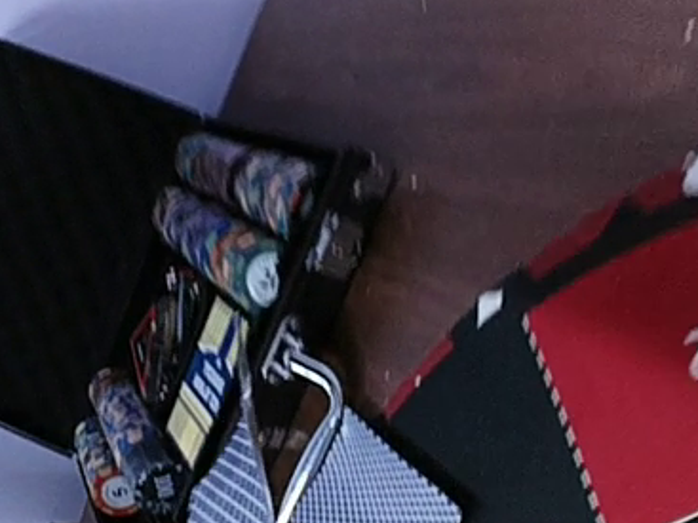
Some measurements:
Between the surface at (594, 261) and the surface at (387, 303), the greater distance from the camera belongs to the surface at (387, 303).
Comparing the surface at (50, 474) and the surface at (388, 183), the smaller distance from the camera belongs to the surface at (388, 183).
Out of the surface at (225, 290) and the surface at (685, 175), closest to the camera is the surface at (685, 175).
